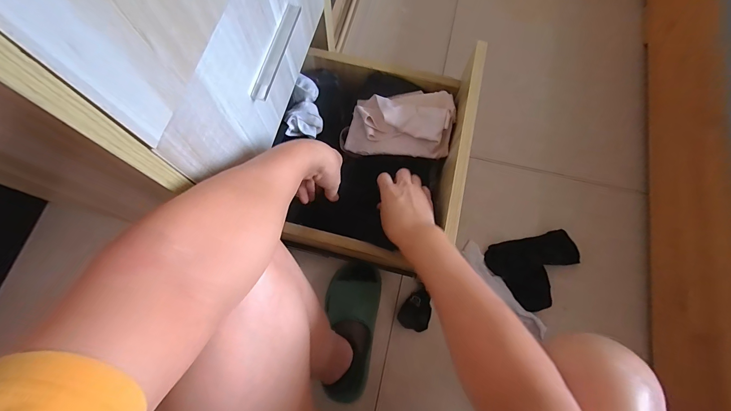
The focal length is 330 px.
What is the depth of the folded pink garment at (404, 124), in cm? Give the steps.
Edge pixels: (342, 130), (450, 136)
True size: about 18.3 cm
Size in pixels = sqrt((450 - 342)^2 + (136 - 130)^2) = 108 px
Depth = focal length * true size / size in pixels = 330 * 18.3 / 108 = 55.9 cm
